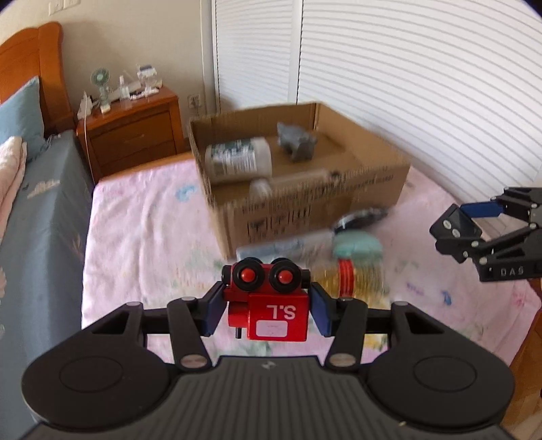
Where along the depth axis is the surface at (390,392), counting from the camera? Answer: 0.044 m
Please report the distance between the lens and the surface at (208,118). Answer: 0.384 m
Which sits further from the lens, the surface at (287,272) or the surface at (207,95)? Answer: the surface at (207,95)
